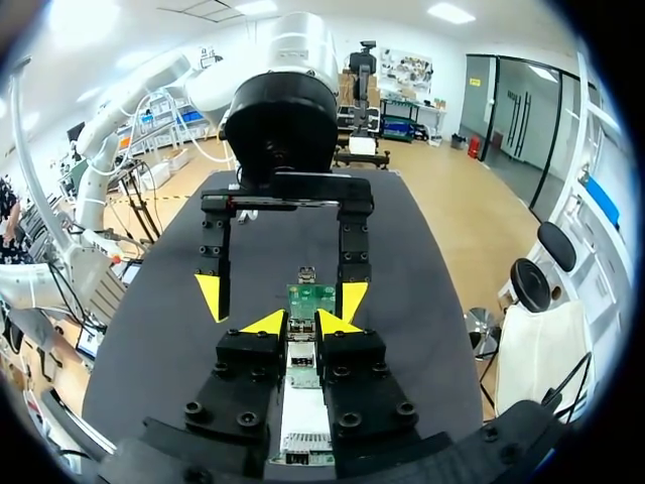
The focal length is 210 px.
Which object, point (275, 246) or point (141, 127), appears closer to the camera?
point (275, 246)

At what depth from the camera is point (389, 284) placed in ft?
1.147

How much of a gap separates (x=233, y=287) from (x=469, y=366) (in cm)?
42.5

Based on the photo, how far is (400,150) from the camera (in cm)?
288.0

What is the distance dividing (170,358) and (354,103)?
2.452 meters

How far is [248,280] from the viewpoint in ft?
1.203

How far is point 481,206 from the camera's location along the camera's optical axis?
70.78 inches

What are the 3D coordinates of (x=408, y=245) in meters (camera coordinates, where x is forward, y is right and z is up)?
(0.417, 0.210, -0.021)

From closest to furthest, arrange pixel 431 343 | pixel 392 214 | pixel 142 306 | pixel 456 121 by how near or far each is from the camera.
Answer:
1. pixel 431 343
2. pixel 142 306
3. pixel 392 214
4. pixel 456 121

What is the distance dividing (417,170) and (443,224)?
1.065 m

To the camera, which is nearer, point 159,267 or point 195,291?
point 195,291

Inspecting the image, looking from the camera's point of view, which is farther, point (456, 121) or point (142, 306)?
point (456, 121)

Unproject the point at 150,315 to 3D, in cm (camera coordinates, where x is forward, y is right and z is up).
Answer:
(29.8, -29.9, -15.0)

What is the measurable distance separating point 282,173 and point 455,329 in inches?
13.73

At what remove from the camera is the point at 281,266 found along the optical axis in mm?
391

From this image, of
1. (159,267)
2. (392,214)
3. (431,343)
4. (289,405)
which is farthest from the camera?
(392,214)

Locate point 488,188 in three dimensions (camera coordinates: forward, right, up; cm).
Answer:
(211.4, 247.5, 65.6)

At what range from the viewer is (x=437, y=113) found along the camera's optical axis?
3065 mm

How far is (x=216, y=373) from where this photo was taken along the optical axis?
6.1 cm

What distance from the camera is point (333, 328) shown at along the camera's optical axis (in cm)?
9.1

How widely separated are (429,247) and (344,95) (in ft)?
10.085

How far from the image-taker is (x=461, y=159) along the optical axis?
2.784m

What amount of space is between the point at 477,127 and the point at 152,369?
4.913m
